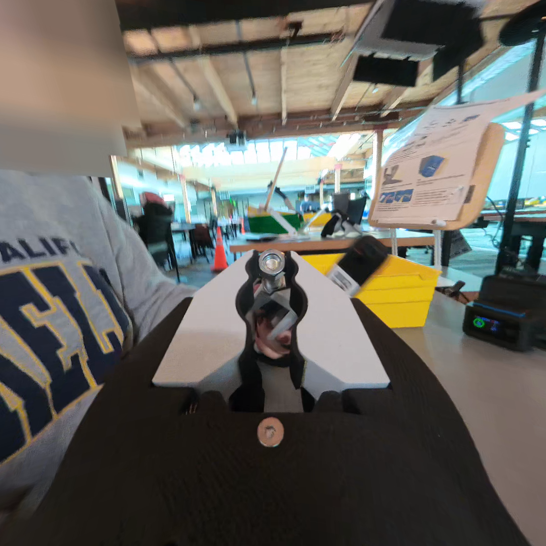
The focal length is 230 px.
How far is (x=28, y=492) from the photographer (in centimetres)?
18.7

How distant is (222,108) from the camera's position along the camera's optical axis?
4.994 m

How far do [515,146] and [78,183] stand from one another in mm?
5685

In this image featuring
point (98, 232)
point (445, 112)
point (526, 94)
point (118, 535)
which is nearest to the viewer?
point (118, 535)

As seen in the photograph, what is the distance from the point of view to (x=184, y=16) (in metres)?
1.908

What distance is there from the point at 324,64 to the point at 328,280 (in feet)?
17.264

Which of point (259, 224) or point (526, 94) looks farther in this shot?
point (259, 224)

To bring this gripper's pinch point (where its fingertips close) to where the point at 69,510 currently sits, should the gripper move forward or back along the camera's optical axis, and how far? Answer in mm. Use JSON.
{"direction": "back", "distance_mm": 112}

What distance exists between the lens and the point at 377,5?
57.5 centimetres

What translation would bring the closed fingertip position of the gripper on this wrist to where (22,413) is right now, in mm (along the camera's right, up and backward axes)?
(-208, -130, -37)

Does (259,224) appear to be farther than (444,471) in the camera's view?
Yes

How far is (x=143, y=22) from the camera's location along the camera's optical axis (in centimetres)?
194.7

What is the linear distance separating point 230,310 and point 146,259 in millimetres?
366

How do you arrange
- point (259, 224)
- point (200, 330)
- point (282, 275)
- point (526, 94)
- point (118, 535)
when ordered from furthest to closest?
point (259, 224) → point (526, 94) → point (282, 275) → point (200, 330) → point (118, 535)

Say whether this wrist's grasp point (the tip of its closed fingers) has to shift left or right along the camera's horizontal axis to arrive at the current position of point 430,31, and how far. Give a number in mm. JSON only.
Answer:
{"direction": "right", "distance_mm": 410}

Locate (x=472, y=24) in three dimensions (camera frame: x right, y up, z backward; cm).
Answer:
(51.6, 64.2, -59.2)

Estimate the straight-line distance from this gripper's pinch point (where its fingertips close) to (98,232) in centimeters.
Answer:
29.1

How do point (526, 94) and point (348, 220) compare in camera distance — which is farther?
point (348, 220)

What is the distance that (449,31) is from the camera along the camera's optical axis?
599 mm

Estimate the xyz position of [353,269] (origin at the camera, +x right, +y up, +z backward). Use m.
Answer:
(0.097, 0.004, -0.275)

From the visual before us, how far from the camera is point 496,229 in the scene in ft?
13.867

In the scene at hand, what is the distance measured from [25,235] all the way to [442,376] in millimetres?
488

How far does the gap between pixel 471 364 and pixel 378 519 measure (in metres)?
0.368

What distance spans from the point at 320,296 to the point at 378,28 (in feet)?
2.962

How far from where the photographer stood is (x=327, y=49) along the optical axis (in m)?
3.556

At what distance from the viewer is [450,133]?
22.67 inches

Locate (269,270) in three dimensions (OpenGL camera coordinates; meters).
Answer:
(-0.002, 0.002, -0.134)
